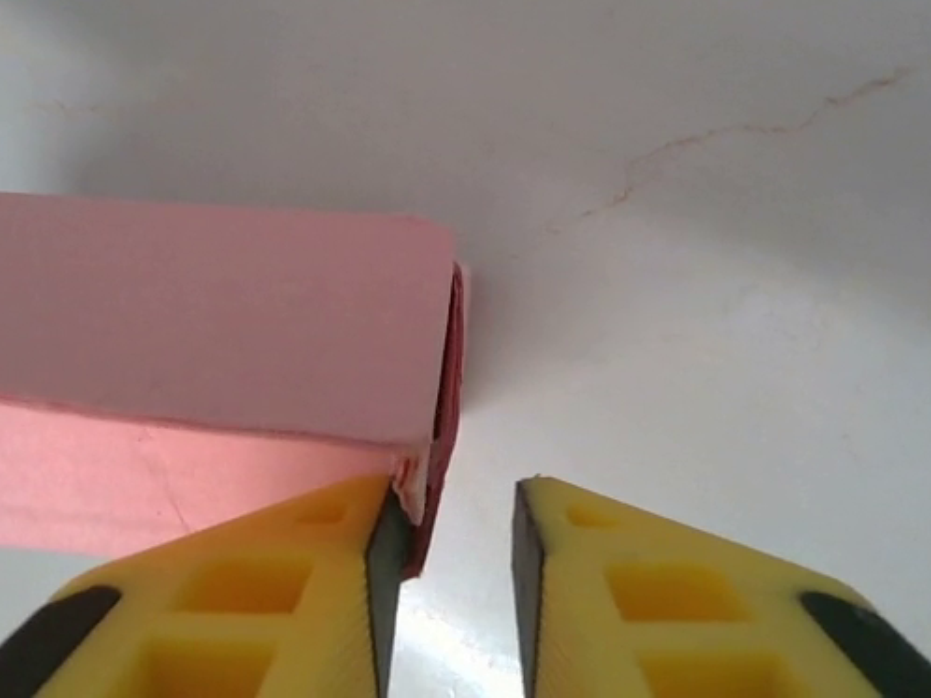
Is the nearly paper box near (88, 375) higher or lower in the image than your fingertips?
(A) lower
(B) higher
(B) higher
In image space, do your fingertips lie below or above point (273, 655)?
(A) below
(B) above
(B) above
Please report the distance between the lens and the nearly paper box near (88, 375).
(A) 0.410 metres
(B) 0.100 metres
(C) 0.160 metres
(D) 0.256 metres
(B) 0.100 metres
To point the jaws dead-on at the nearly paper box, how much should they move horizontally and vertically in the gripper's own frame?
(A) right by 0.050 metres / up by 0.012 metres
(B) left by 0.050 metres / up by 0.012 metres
(B) left by 0.050 metres / up by 0.012 metres
